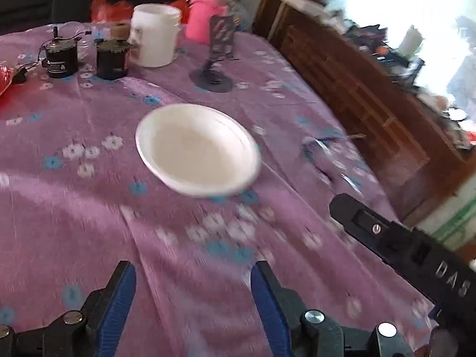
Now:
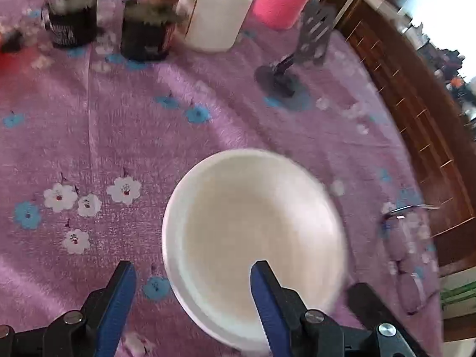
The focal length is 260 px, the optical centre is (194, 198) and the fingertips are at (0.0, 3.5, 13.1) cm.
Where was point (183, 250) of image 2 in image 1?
[151, 157]
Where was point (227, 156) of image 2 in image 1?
[167, 109]
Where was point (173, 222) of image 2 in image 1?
[142, 144]
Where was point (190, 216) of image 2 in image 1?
[151, 140]
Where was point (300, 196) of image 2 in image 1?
[219, 125]
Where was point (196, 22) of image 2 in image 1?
[143, 49]
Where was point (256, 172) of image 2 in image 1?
[188, 115]
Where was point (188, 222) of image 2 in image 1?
[151, 143]
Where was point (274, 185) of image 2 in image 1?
[201, 121]
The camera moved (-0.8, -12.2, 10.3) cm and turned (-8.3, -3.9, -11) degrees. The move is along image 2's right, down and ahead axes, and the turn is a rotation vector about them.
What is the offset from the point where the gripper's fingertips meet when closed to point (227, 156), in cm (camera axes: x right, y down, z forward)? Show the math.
Match in image 1: (167, 109)
Lens distortion: too large to triangulate
Depth ≈ 17.1 cm
Right of the camera = (x - centre x) · depth / focal length = (227 - 194) · 17.1 / 260 = 2.2 cm
Down from the camera = (y - centre y) · depth / focal length = (156 - 198) · 17.1 / 260 = -2.8 cm
Offset = (right, down, depth) - fingertips = (2.2, -2.8, 17.1) - (0.0, 3.5, 13.1) = (2.2, -6.3, 4.0) cm
Between the fingers? no
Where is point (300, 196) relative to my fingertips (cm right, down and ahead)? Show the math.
Match in image 1: (219, 125)
Lens distortion: small
Without the rotation = (219, 125) rotated by (8.3, 3.9, 11) degrees = (257, 90)
Shift in y = 90 - 196 = -106 px
Pixels from centre = 90 - 198 = -108 px
Depth = (focal length · move down - pixels from centre · move ahead) / shift = (260 · (-12.2) - (-108) · 10.3) / (-106) = (-3172 - (-1112.4)) / (-106) = -2059.6 / (-106) = 19.4 cm
Right of the camera ≈ 8.5 cm
Down from the camera ≈ -0.1 cm
Offset = (right, down, depth) - fingertips = (8.5, -0.1, 19.4) - (0.0, 3.5, 13.1) = (8.5, -3.6, 6.3) cm
Between the fingers? no
